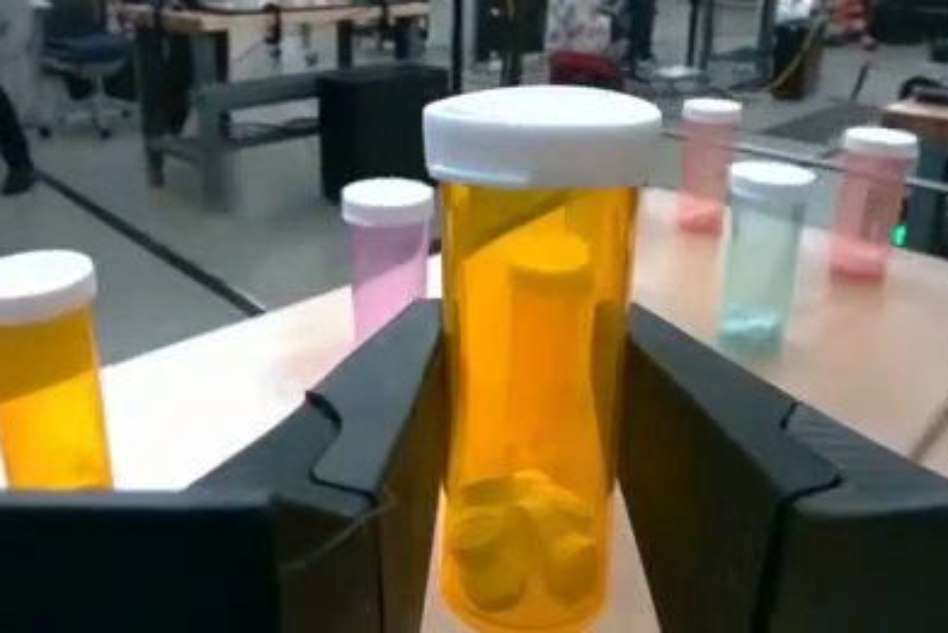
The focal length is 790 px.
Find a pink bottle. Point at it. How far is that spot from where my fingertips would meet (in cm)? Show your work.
Where the fingertips would meet: at (538, 340), depth: about 11.0 cm
Pink bottle: at (878, 149), depth: about 31.5 cm
Ahead = object depth - fingertip depth = 31.5 - 11.0 = 20.5 cm
Right of the fingertips: about 15.7 cm
Down from the fingertips: about -4.1 cm
Straight-line distance = sqrt(ahead^2 + right^2 + down^2) = sqrt(20.5^2 + 15.7^2 + (-4.1)^2) = 26.1 cm
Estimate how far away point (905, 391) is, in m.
0.243
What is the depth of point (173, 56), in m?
3.425
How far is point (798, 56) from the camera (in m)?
5.312
